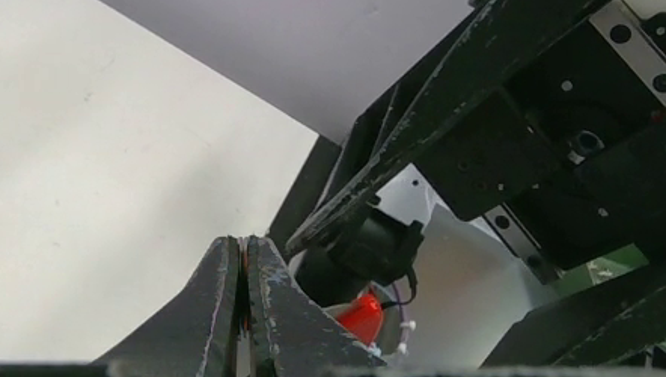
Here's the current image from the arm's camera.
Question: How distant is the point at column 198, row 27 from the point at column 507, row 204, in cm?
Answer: 74.8 cm

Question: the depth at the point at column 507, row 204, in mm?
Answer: 260 mm

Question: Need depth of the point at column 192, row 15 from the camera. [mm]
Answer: 910 mm

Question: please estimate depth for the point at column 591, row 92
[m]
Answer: 0.229 m

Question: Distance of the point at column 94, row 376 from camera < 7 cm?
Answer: Yes

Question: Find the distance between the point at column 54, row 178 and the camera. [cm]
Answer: 63.8 cm

